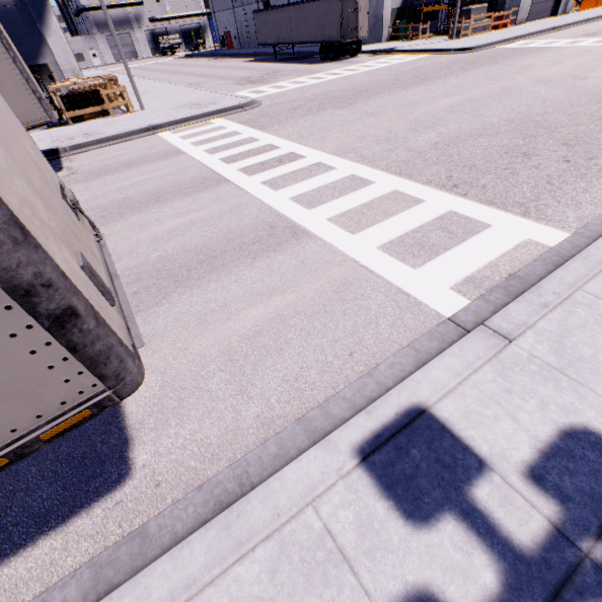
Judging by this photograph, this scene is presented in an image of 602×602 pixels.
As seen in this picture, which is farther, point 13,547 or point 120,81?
point 120,81

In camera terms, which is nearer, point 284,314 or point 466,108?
point 284,314

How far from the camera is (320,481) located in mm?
2508

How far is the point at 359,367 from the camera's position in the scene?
3.62 meters

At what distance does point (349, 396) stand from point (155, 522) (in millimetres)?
1967

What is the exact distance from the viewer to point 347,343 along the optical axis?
3.90 metres

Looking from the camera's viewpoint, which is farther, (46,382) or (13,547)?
(13,547)

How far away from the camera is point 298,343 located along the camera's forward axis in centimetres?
400

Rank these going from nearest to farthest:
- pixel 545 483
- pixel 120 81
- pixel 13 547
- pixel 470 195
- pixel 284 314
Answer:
pixel 545 483, pixel 13 547, pixel 284 314, pixel 470 195, pixel 120 81

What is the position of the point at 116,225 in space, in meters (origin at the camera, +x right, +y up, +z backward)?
(-4.11, 1.68, -7.24)

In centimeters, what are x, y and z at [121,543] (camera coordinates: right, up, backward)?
(-141, -190, -255)

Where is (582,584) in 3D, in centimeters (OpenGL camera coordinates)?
(169, -170, -193)

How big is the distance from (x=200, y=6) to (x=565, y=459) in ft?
332

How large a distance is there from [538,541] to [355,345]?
88.1 inches

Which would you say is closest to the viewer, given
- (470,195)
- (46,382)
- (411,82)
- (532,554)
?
(46,382)

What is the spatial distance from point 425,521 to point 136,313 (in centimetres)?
438

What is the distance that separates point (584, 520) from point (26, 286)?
3499 millimetres

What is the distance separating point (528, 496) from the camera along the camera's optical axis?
7.54 feet

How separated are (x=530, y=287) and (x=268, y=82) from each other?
23.1 metres

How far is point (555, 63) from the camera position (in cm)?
1529

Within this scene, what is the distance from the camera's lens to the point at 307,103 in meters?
14.8

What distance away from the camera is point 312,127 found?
458 inches

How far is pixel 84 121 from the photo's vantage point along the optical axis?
16.6 metres
